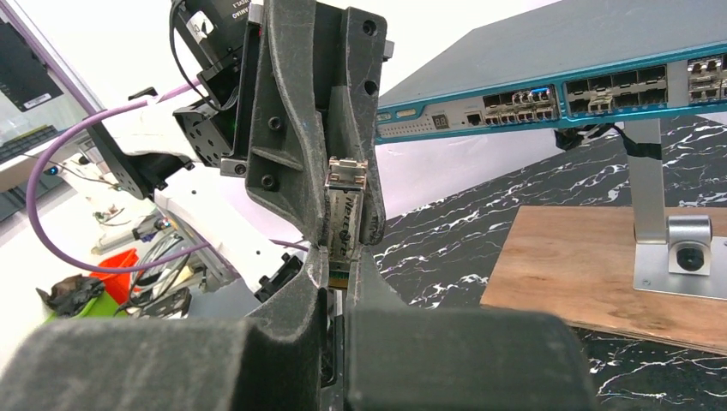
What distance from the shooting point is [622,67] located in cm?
23.8

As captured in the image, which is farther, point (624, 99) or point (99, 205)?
point (99, 205)

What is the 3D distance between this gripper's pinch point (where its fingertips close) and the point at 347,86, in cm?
8.1

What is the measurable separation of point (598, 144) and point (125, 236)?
1.427m

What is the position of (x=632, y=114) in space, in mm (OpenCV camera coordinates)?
(184, -65, 253)

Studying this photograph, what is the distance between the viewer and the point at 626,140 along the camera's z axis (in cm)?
37.3

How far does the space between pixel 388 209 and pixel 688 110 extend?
61.9cm

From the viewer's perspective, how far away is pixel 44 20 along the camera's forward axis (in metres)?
0.649

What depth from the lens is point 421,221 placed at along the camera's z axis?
746mm

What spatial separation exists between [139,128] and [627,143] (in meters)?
0.518

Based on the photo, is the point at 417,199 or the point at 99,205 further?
the point at 99,205

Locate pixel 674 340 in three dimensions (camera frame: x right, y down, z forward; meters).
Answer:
(0.320, 0.135, 0.379)

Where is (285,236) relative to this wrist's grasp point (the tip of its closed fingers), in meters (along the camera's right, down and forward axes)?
(-0.175, 0.046, 0.719)

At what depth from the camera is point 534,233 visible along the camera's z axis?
57.5 cm

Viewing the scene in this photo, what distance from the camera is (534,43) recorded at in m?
0.359

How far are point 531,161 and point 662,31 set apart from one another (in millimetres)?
530

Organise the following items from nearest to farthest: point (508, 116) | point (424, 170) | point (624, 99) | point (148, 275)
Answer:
point (624, 99) → point (508, 116) → point (424, 170) → point (148, 275)

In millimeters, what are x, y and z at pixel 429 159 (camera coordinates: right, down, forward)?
(139, -105, 786)

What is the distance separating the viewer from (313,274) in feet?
0.353

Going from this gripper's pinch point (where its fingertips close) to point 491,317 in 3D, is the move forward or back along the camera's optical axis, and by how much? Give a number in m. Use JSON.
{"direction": "back", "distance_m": 0.116}

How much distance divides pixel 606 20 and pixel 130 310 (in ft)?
3.456

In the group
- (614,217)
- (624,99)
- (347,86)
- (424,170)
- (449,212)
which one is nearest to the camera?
(347,86)

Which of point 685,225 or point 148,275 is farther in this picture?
point 148,275

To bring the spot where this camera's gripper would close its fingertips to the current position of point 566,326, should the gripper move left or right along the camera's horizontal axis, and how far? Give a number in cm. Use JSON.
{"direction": "right", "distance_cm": 2.6}

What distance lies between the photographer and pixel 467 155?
2.573 ft

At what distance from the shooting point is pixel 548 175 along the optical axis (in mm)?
705

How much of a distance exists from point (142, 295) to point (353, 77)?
0.961 metres
